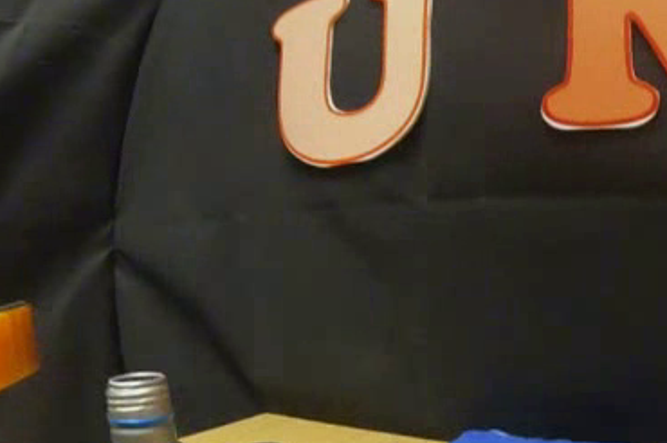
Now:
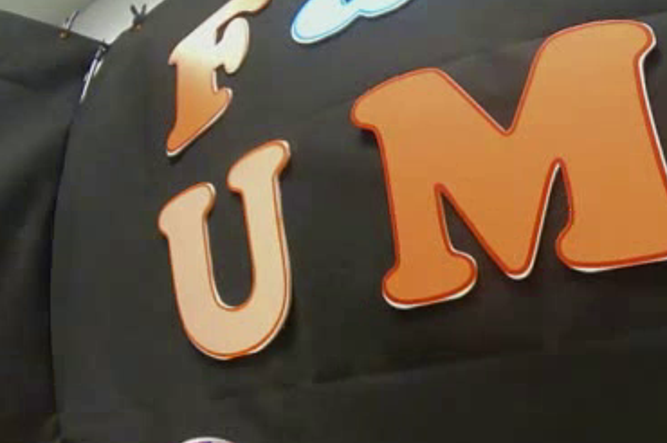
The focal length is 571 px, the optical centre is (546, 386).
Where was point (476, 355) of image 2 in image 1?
[638, 196]
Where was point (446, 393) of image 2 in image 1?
[591, 233]
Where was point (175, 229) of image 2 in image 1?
[293, 35]
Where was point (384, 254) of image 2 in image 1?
[551, 71]
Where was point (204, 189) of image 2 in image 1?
out of view
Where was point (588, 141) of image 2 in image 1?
out of view
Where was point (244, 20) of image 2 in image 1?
out of view
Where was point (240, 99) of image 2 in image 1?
out of view
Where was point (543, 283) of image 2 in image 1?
out of view
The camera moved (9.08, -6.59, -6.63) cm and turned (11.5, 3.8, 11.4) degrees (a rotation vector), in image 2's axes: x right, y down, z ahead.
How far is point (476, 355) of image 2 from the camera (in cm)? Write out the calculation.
In image 1: (638, 196)
Lens distortion: too large to triangulate
Estimated depth: about 57.6 cm
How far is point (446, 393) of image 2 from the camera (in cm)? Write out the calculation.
In image 1: (591, 233)
Lens distortion: too large to triangulate
Estimated depth: about 59.2 cm
